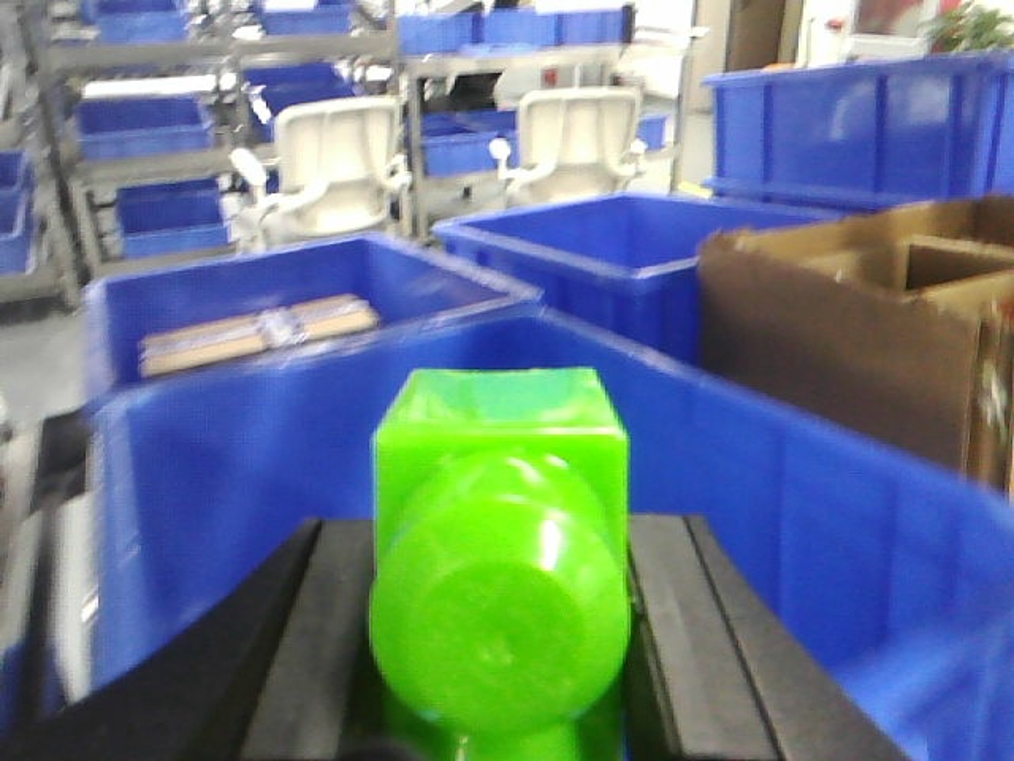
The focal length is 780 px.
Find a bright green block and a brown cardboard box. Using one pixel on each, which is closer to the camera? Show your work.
Bright green block: pixel (499, 478), depth ≈ 8.8 cm
Brown cardboard box: pixel (864, 333), depth ≈ 51.5 cm
Depths: 8.8 < 51.5
Answer: bright green block
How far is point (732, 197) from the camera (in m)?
1.205
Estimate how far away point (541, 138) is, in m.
2.479
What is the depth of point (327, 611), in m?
0.095
